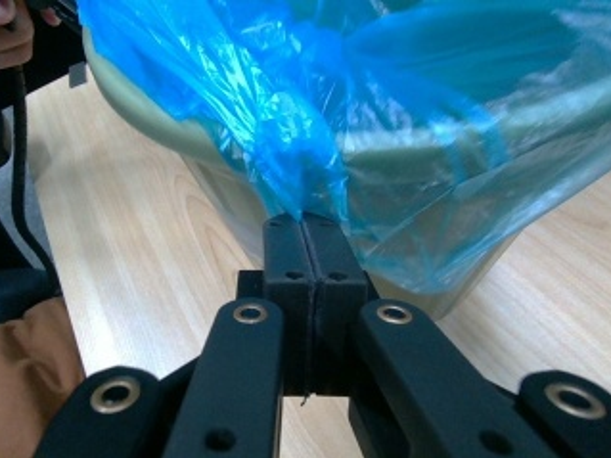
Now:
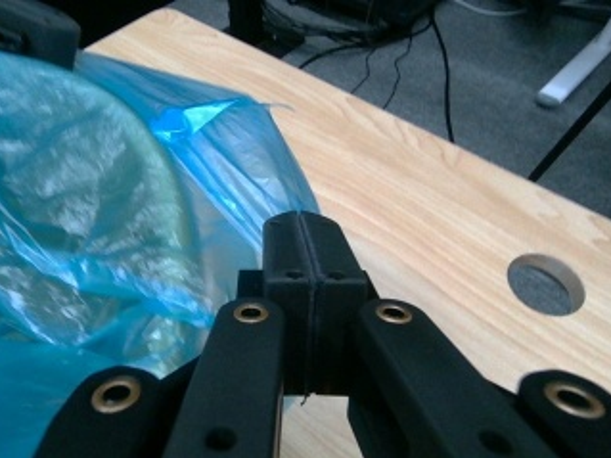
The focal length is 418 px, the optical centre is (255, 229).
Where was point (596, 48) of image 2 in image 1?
out of view
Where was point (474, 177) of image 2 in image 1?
out of view
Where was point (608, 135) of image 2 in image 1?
out of view
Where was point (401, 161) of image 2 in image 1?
out of view
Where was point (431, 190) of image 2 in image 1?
out of view
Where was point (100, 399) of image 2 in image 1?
on the gripper
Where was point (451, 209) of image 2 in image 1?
out of view
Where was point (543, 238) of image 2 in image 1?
out of view
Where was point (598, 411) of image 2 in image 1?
on the gripper
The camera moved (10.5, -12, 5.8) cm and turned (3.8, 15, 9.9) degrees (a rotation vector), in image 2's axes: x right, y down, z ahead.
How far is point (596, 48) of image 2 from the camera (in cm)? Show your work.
Same point in image 1: out of view, so can't triangulate
Depth: about 132.1 cm
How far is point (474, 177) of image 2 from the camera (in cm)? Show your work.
Same point in image 1: out of view, so can't triangulate
Depth: about 35.6 cm
